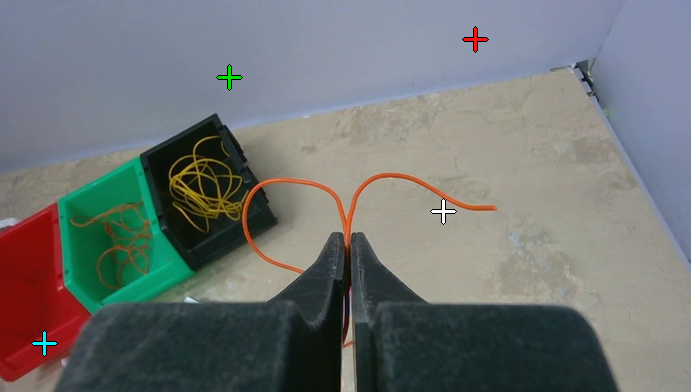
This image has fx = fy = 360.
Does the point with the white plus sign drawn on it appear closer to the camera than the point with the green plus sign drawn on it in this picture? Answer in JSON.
{"answer": true}

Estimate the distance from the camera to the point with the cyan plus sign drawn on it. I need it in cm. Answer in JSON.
{"answer_cm": 41.8}

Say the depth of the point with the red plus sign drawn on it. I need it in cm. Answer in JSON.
{"answer_cm": 49.0}

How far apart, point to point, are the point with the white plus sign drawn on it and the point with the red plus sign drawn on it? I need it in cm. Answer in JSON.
{"answer_cm": 24.4}

